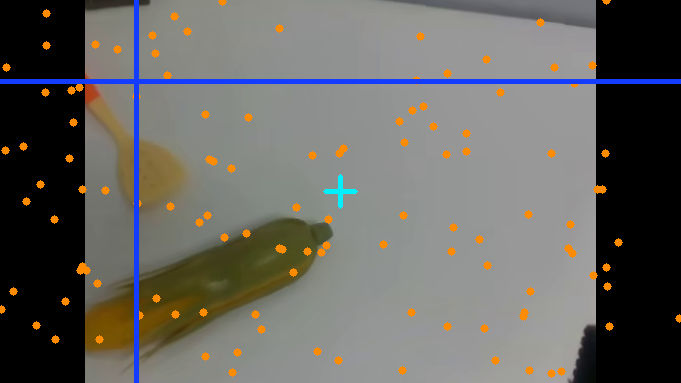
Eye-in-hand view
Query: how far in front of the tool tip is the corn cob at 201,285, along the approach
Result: 313mm
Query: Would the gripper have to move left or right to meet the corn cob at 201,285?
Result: left
